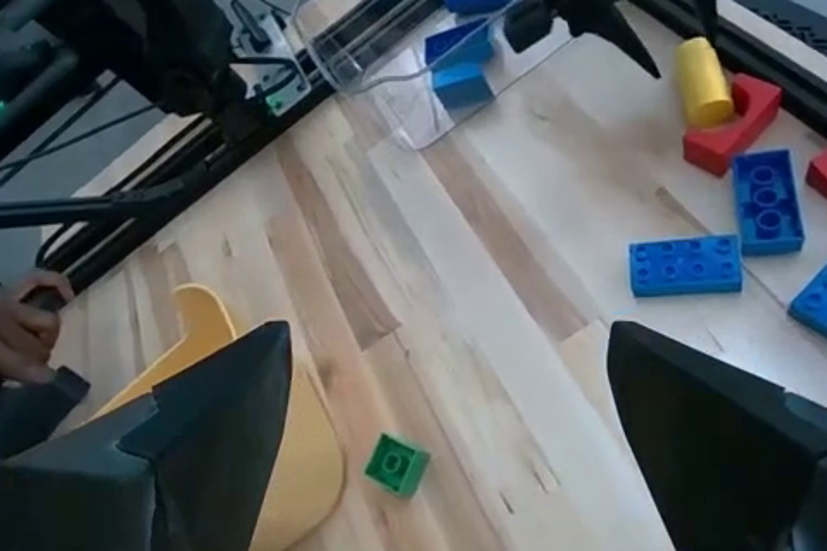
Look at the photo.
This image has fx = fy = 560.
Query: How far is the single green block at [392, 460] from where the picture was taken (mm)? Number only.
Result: 390
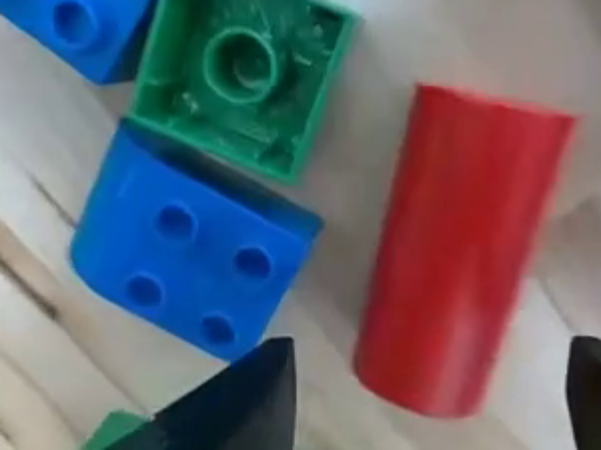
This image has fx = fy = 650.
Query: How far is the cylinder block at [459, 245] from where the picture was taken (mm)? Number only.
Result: 113
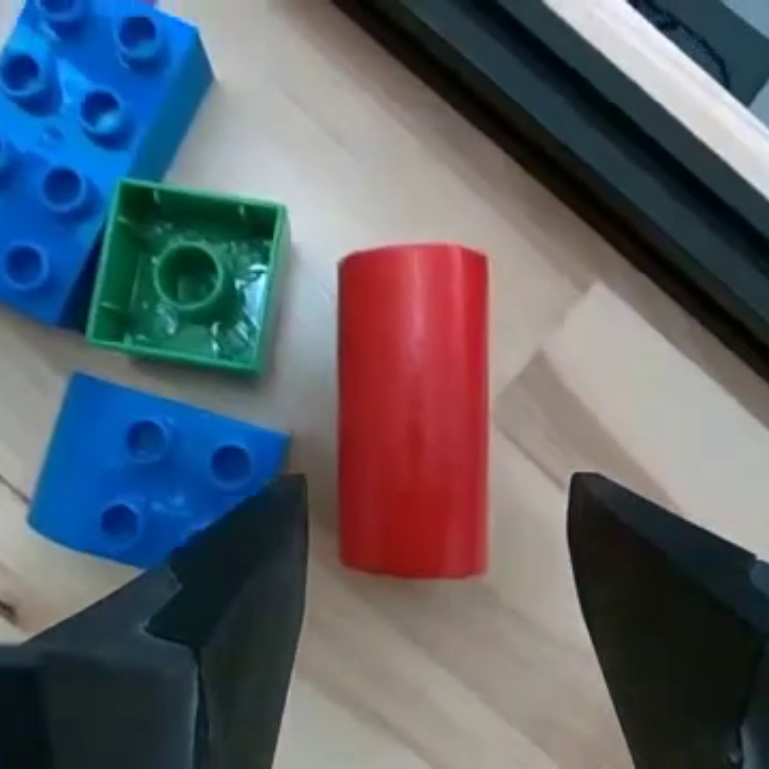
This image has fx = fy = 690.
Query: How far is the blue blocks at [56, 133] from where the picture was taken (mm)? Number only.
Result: 130
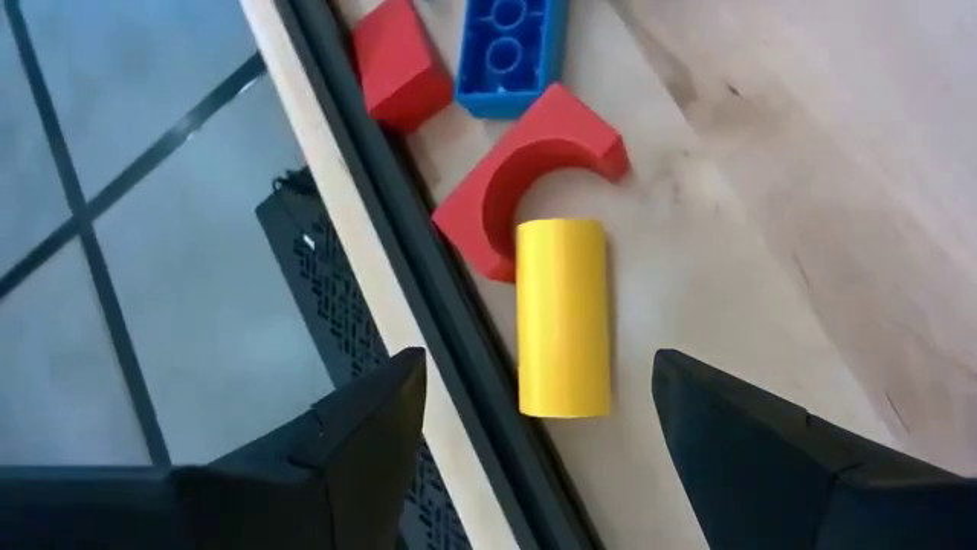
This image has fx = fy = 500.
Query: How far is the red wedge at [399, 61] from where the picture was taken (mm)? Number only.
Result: 184
